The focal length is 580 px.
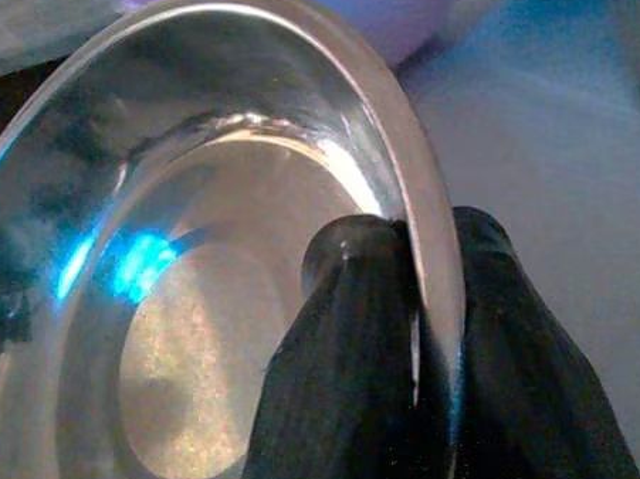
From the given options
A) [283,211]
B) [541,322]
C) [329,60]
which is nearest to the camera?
[541,322]

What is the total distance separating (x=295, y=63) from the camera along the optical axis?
10.5 centimetres

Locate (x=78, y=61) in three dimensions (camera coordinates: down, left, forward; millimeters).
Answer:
(-43, 58, 140)

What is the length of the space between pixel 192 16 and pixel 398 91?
0.054 metres

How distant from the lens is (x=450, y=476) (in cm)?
6.4

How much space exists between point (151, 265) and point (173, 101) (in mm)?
45

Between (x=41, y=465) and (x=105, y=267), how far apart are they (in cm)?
5.2

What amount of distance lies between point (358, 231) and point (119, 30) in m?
0.084

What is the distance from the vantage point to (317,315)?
0.067 meters

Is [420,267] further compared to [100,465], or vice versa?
[100,465]

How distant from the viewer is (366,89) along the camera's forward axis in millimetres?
82

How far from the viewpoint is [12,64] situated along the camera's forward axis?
48.2cm

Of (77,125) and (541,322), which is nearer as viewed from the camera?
(541,322)

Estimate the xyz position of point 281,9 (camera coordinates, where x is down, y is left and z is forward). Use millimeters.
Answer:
(-40, 7, 98)

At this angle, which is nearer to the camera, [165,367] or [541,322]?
[541,322]

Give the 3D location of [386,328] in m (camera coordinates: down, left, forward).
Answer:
(0.010, -0.007, 0.064)

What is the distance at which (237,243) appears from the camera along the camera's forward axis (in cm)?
14.0

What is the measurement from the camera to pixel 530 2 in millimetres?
206

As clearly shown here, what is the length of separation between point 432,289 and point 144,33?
90 mm

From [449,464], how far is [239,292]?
81mm

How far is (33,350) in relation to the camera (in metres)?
0.166

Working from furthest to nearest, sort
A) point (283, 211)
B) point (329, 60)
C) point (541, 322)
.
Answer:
point (283, 211), point (329, 60), point (541, 322)

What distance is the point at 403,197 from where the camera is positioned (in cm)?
7.5
